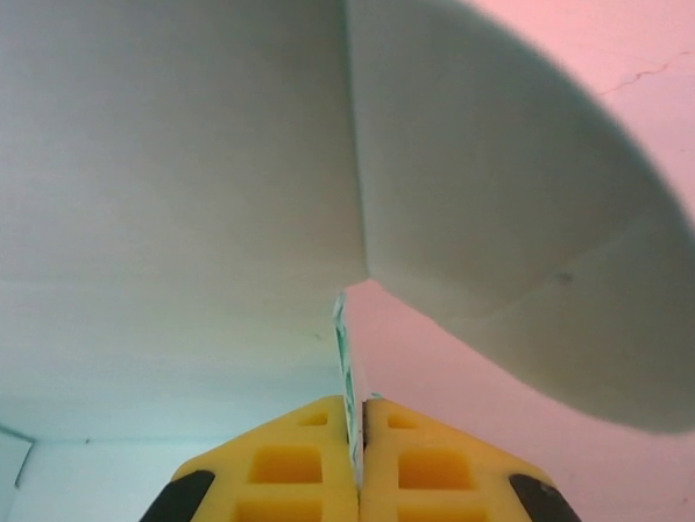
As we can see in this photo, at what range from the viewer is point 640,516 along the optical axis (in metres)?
0.16

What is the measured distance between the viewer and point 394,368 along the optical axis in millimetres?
192

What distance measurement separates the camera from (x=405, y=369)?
0.628 feet

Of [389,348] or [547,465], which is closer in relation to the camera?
[547,465]

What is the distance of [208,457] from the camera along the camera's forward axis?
6.8 centimetres

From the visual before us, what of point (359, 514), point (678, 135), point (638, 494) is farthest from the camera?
point (678, 135)

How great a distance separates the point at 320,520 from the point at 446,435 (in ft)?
0.09

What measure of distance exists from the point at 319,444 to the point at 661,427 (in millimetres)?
163

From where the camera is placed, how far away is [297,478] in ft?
0.24

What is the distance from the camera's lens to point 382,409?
0.09 metres

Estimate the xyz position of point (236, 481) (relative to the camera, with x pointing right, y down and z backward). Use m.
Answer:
(-0.015, 0.030, -0.062)

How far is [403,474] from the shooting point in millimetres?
70

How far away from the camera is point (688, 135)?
0.798 feet

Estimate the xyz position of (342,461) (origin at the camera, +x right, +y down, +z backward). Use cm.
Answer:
(-0.1, 3.0, -6.7)

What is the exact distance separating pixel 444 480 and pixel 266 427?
30 mm

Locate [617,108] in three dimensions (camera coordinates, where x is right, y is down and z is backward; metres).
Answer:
(0.155, -0.087, -0.258)

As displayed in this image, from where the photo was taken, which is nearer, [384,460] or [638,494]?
[384,460]

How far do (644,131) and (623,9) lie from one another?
116mm

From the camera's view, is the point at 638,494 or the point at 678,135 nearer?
the point at 638,494

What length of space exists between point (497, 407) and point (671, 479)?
0.06 meters

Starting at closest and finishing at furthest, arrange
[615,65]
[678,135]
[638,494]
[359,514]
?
[359,514]
[638,494]
[678,135]
[615,65]

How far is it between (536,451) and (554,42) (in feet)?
0.83

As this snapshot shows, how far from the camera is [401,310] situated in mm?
205
